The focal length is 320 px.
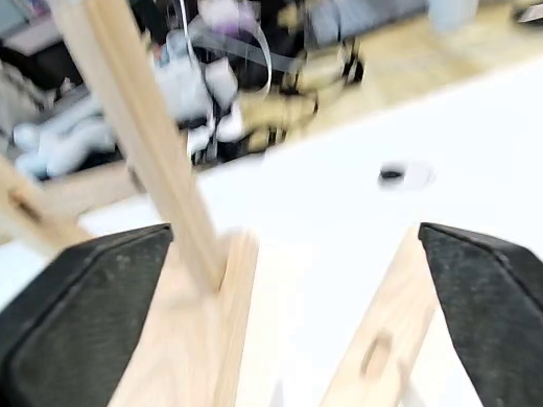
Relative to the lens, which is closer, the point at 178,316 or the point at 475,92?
the point at 178,316

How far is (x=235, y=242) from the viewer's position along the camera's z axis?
0.984ft

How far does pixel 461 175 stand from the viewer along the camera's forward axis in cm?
27.3

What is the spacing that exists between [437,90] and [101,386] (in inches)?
17.20

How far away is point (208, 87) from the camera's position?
19.14 inches

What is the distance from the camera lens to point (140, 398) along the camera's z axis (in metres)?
0.21

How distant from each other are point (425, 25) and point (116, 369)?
65.4cm

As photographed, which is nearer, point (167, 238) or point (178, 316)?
point (167, 238)

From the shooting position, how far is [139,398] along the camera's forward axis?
0.701 ft

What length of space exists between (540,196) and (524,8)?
14.80 inches

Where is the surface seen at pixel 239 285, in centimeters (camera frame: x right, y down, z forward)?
(-2.6, 6.7, 26.1)

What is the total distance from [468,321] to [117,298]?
8.3 cm

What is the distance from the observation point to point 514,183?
0.25 metres

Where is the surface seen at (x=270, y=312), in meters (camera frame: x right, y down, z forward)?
(0.000, 0.087, 0.251)

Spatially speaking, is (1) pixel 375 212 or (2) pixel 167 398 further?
(1) pixel 375 212

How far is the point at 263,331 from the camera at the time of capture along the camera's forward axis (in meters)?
0.24

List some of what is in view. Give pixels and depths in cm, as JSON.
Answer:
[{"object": "loose leg", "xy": [369, 360], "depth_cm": 18.2}]

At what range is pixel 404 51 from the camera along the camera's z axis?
0.50 m
